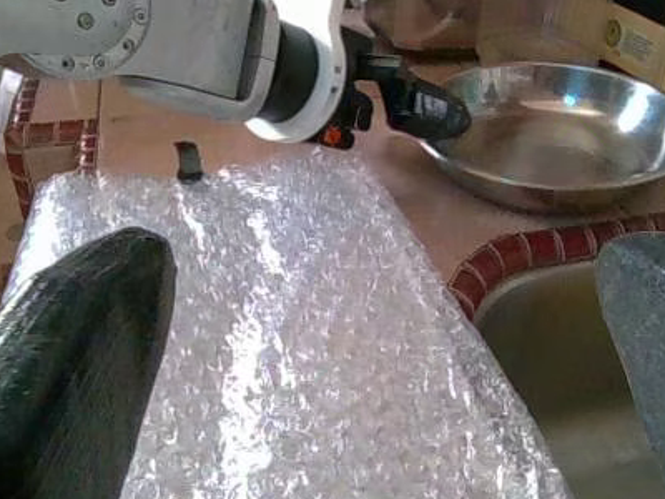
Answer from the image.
### Point (492, 469) — depth?
209 millimetres.

### What's the distance between point (128, 180) and point (260, 188)?
76 millimetres.

### Give a pixel on the bubble wrap, and its distance along the optical axis in millimetres.
(293, 410), 231 millimetres

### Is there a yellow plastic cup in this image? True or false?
False.

